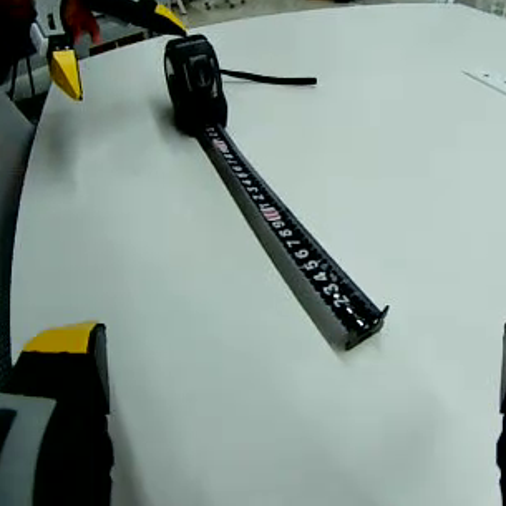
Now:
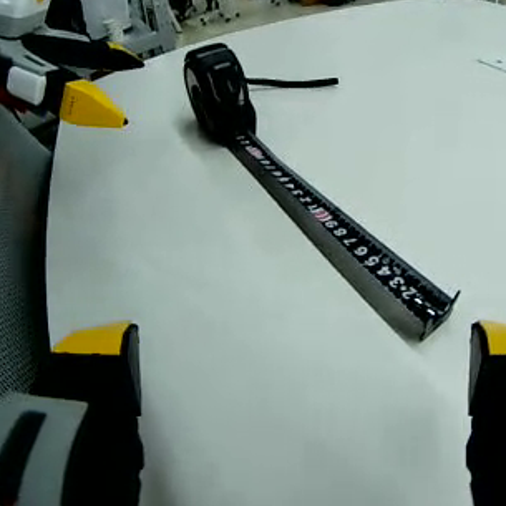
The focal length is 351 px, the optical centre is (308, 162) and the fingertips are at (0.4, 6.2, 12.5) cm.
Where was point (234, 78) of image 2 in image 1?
[208, 71]
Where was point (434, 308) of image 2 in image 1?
[363, 319]
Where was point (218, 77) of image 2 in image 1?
[192, 68]
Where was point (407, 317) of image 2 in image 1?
[335, 325]
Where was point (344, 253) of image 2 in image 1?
[284, 254]
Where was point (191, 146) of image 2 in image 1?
[163, 135]
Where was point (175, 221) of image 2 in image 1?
[136, 207]
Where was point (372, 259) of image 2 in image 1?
[311, 263]
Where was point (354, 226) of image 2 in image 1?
[299, 228]
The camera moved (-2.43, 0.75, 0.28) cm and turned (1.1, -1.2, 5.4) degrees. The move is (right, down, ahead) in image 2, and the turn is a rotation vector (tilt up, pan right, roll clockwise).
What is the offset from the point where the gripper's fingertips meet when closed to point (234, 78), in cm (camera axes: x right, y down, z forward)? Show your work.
In image 1: (208, 71)
Lens distortion: too large to triangulate
Depth by eye ≈ 30.4 cm
Right of the camera ≈ -6.6 cm
Down from the camera ≈ -7.5 cm
Offset = (right, down, depth) - fingertips = (-6.6, -7.5, 30.4) - (0.4, 6.2, 12.5) = (-7.0, -13.7, 17.9) cm
Between the fingers? no
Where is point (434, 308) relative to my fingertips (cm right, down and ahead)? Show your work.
In image 1: (363, 319)
Lens distortion: too large to triangulate
Depth by eye ≈ 15.5 cm
Right of the camera ≈ 6.2 cm
Down from the camera ≈ 7.2 cm
Offset = (right, down, depth) - fingertips = (6.2, 7.2, 15.5) - (0.4, 6.2, 12.5) = (5.8, 1.0, 3.0) cm
Between the fingers? no
